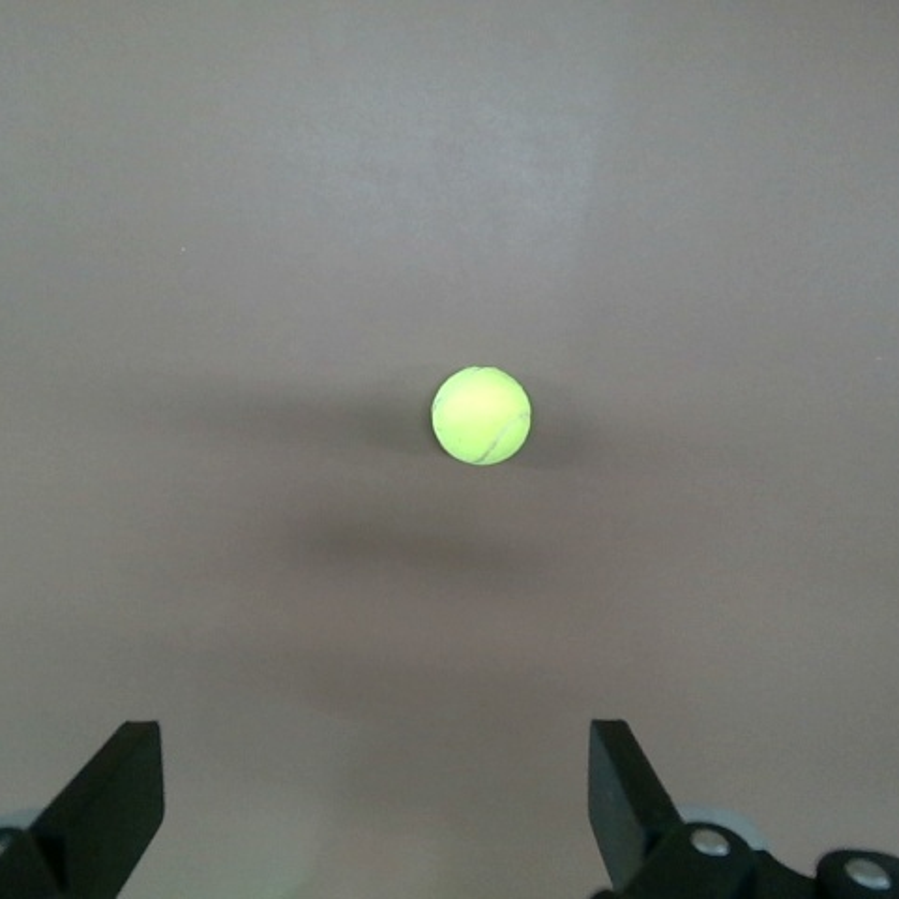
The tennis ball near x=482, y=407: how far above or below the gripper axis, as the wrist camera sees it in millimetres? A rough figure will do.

up: 68 millimetres

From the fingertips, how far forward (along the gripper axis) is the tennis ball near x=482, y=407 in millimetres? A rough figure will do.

~311 millimetres

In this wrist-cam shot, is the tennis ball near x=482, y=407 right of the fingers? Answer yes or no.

yes

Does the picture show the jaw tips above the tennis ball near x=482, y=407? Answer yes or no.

no

